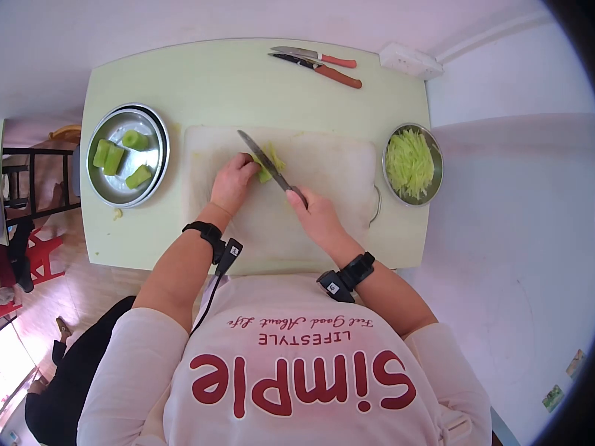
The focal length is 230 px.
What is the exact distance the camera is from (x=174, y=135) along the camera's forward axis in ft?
1.422

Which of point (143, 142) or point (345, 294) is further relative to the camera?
point (143, 142)

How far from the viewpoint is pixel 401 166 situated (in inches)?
19.73

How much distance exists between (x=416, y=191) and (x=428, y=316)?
35.2cm

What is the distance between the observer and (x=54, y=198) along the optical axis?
832 mm

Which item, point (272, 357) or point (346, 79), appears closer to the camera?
point (272, 357)

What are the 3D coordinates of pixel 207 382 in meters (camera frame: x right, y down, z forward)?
(-0.069, 0.135, 0.144)

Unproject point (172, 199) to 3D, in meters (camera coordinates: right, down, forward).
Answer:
(-0.279, -0.051, 0.456)

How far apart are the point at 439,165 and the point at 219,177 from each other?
0.558 metres

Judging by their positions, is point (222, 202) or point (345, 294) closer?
point (345, 294)

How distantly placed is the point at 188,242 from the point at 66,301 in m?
1.869

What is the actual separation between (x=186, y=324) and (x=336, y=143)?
455mm

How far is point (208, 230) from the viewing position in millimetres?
364

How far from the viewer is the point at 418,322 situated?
0.288 meters

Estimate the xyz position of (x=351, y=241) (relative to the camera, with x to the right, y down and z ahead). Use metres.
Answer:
(0.090, 0.031, 0.374)

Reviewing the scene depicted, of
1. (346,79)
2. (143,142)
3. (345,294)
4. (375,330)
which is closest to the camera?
(375,330)

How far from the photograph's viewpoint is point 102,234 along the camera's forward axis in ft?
1.456

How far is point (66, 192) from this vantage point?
0.791 m

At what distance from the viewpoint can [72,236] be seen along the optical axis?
0.946 meters

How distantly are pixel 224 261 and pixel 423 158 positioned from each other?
0.507m

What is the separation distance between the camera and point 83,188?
0.410 meters

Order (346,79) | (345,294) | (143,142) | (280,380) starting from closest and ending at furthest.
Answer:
(280,380) < (345,294) < (143,142) < (346,79)

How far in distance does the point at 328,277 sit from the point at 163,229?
383mm
